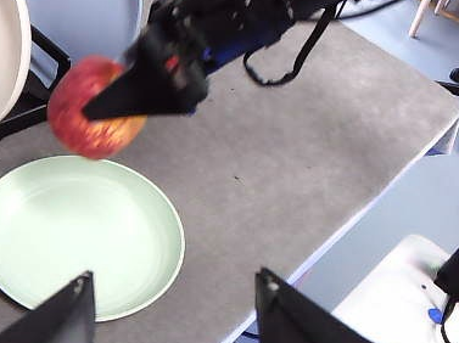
<question>To move the plate at [79, 232] farther from the frame's centre, would a left or right pan of the camera help? Format: JSON</question>
<answer>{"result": "right"}</answer>
<question>To measure how far the apple is from the gripper, holding the tape's zero end at the gripper, which way would the tape run as seen from the camera, left or right? Format: JSON</question>
<answer>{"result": "left"}</answer>
<question>A vertical line starts at the photo's centre and slides sideways. To cross the apple before reaching a side edge, which way should it slide, right or left? Format: JSON</question>
<answer>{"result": "left"}</answer>
<question>If a spotlight crossed the photo starting at the right edge, would it light the plate at [79, 232] after or before lighting the centre? Format: JSON</question>
<answer>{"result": "after"}</answer>
